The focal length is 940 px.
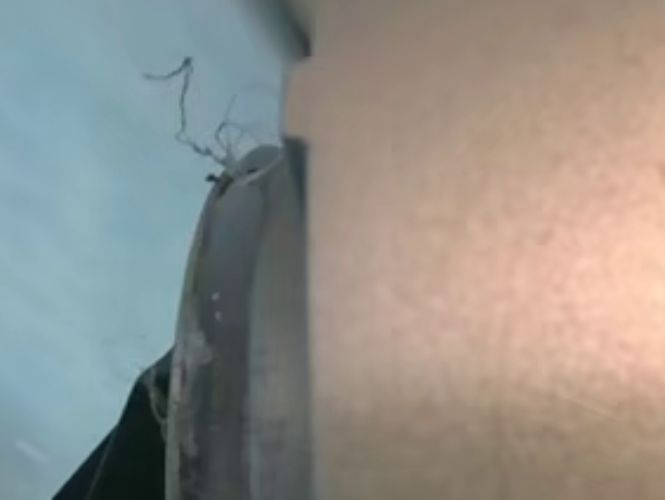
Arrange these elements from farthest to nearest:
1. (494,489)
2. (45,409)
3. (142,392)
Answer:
(45,409)
(142,392)
(494,489)

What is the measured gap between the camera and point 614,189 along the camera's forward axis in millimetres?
62

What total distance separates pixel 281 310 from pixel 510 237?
0.02m

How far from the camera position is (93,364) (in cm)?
23.2

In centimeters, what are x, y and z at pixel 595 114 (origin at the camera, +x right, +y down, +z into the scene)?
(1.9, -1.0, 6.4)

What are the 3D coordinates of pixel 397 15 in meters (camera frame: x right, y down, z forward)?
(0.005, -0.018, 0.071)

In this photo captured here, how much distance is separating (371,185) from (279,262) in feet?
0.04

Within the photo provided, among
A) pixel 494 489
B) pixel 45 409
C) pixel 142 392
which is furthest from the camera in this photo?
pixel 45 409

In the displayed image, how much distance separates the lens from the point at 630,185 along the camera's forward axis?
0.06m

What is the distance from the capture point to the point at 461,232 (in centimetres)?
6.1

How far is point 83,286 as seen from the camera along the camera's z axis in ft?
0.79

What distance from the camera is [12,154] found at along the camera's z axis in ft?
0.76

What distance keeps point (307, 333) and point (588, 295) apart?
0.02 m

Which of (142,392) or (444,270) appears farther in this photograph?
(142,392)

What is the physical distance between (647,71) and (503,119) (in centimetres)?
1.2

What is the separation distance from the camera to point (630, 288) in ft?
0.20

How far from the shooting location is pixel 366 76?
2.68 inches

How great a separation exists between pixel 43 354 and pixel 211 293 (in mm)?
152

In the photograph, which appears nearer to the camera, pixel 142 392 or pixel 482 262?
pixel 482 262

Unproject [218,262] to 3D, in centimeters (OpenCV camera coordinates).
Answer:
(-0.9, 0.1, 7.4)

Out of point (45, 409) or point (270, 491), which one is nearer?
point (270, 491)

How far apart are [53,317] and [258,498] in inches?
6.63

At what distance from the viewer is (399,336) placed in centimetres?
6.0
